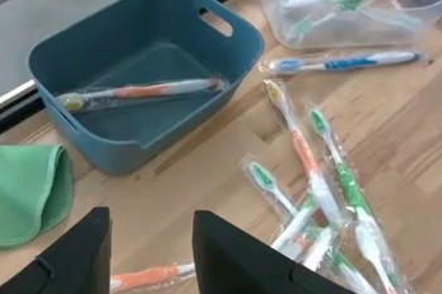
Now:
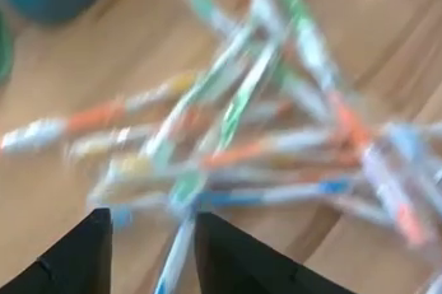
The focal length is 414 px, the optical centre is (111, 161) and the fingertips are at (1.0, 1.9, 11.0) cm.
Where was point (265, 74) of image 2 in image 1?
[324, 263]
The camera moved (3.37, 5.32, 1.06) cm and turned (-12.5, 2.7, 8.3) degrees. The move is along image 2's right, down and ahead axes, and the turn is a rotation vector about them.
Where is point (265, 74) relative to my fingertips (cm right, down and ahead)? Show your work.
Match in image 1: (324, 263)
Lens distortion: small
Corrected for the turn = (324, 263) rotated by (12.5, -2.7, -8.3) degrees = (301, 141)
Parallax in y = 141 − 74 = 67 px
Pixels from centre = 141 − 161 = -20 px
Depth = (focal length × move down − pixels from centre × move ahead) / parallax = (414 × 5.32 − (-20) × 1.06) / 67 = (2202.48 − (-21.2)) / 67 = 2223.68 / 67 = 33.2 cm
Right of the camera = (x − centre x) × depth / focal length = (265 − 111) × 33.2 / 414 = 12.3 cm
Down from the camera = (y − centre y) × depth / focal length = (74 − 161) × 33.2 / 414 = -7.0 cm
Offset = (right, down, depth) − fingertips = (12.3, -7.0, 33.2) − (1.0, 1.9, 11.0) = (11.3, -8.9, 22.2) cm
Between the fingers? no
